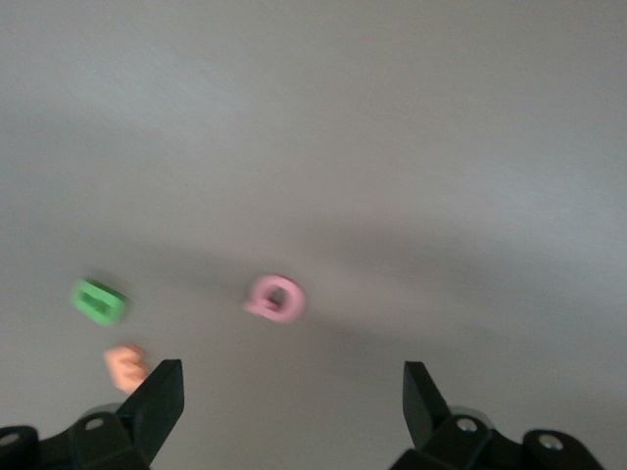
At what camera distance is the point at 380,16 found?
0.797ft

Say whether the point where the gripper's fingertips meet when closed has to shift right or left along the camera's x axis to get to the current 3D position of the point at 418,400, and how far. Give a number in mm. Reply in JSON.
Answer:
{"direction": "right", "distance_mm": 44}

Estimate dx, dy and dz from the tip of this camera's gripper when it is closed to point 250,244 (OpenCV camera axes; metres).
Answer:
(-0.036, -0.059, 0.104)

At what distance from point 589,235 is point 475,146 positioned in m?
0.105

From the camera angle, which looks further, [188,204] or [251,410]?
[251,410]

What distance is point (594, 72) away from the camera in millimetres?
248

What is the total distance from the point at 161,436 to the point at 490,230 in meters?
0.234

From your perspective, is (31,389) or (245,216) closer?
(245,216)

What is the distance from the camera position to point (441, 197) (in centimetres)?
26.2

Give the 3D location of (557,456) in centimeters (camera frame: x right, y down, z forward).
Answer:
(5.8, 5.2, 9.0)

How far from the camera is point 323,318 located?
27.7 cm

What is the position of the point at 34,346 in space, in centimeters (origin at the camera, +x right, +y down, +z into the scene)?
(-21.1, 8.0, 28.2)

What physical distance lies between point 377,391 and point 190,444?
0.152 m

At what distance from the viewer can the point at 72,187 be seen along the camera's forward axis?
262mm

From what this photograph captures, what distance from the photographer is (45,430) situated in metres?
0.294

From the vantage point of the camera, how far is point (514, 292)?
274 millimetres

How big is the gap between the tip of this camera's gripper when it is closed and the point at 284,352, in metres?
0.121

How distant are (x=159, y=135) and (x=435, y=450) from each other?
245 millimetres

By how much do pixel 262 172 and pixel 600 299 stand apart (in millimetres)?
260

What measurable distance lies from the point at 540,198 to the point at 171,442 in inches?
12.98

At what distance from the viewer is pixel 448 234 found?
267 mm

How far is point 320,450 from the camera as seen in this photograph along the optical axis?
0.296 metres

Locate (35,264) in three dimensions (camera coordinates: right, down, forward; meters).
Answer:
(-0.202, 0.019, 0.271)

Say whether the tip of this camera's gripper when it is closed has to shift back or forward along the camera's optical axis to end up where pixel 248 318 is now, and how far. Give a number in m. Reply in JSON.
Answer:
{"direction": "forward", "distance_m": 0.113}

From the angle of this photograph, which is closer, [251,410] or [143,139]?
[143,139]
